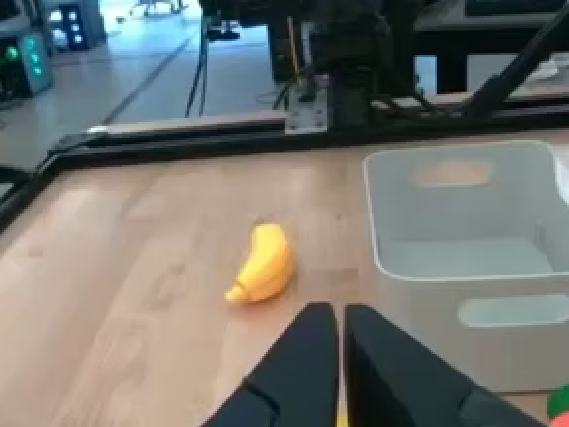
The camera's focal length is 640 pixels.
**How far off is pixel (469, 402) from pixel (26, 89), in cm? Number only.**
476.0

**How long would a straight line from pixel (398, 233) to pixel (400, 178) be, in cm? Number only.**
4.6

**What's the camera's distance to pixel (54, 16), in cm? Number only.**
487.7

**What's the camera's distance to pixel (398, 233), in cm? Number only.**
50.5

